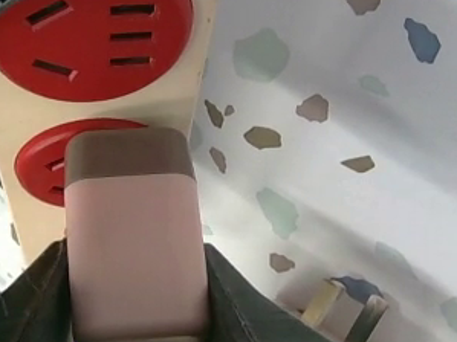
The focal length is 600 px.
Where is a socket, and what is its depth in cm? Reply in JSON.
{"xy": [84, 20], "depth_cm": 10.2}
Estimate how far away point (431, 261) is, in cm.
17.4
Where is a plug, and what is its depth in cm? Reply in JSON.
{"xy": [130, 249], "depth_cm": 11.5}
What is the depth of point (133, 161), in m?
0.124
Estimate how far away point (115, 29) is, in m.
0.105
